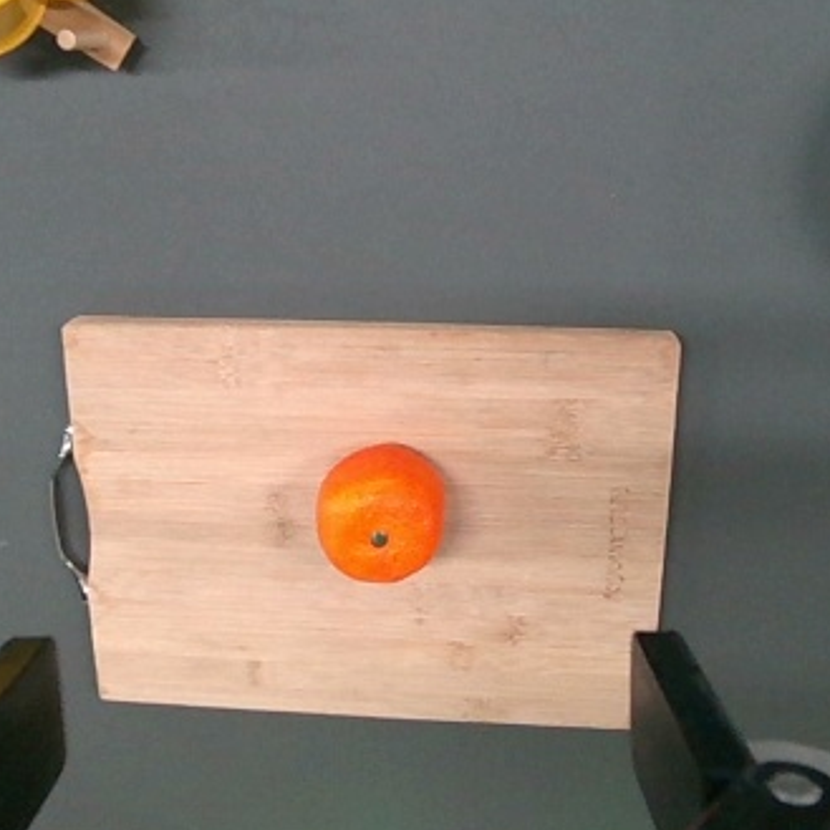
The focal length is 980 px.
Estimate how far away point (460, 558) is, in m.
0.548
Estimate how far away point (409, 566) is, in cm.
49.4
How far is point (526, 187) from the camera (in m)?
0.505
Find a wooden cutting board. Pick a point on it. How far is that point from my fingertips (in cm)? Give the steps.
Where the fingertips would meet: pixel (349, 698), depth ≈ 16.4 cm
Wooden cutting board: pixel (210, 425), depth ≈ 53.8 cm
Forward = object depth − fingertip depth = 53.8 − 16.4 = 37.4 cm
Right of the fingertips ≈ -10.0 cm
Down from the fingertips ≈ -0.9 cm
Total distance = √(forward² + right² + down²) = √(37.4² + (-10.0)² + (-0.9)²) = 38.7 cm
